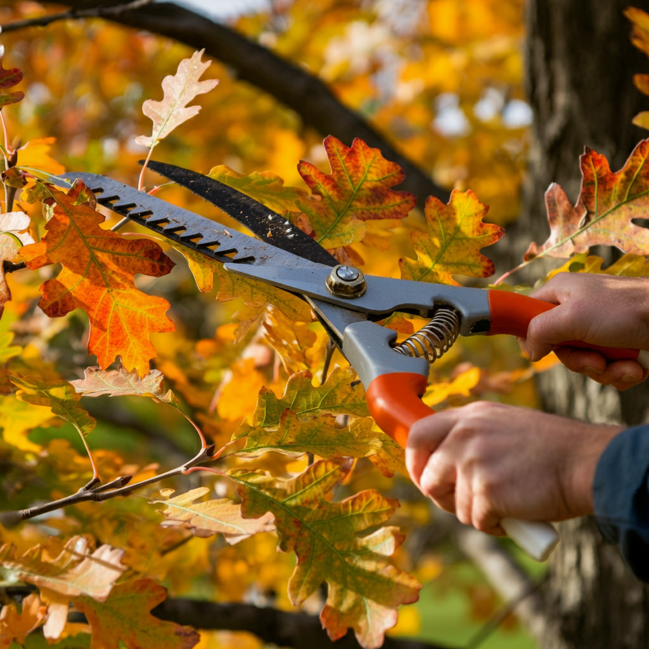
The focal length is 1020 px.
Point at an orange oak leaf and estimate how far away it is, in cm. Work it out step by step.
Location: (100, 279)
Endpoints: (42, 184), (149, 367)
Size in pixels = sqrt((149 - 42)^2 + (367 - 184)^2) = 212 px
Real size ≈ 11.5 cm
Distance from the camera = focal length * real size / size in pixels = 1020 * 11.5 / 212 = 55.3 cm
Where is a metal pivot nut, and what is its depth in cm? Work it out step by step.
Location: (346, 281)
Endpoints: (327, 277), (367, 287)
Size in pixels = sqrt((367 - 327)^2 + (287 - 277)^2) = 41 px
Real size ≈ 2.3 cm
Distance from the camera = focal length * real size / size in pixels = 1020 * 2.3 / 41 = 57.2 cm
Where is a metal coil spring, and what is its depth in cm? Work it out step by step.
Location: (433, 336)
Endpoints: (406, 355), (459, 316)
Size in pixels = sqrt((459 - 406)^2 + (355 - 316)^2) = 66 px
Real size ≈ 3.5 cm
Distance from the camera = focal length * real size / size in pixels = 1020 * 3.5 / 66 = 54.1 cm
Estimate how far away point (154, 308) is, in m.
0.56
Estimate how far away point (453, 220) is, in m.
0.61
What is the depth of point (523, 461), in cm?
45.0
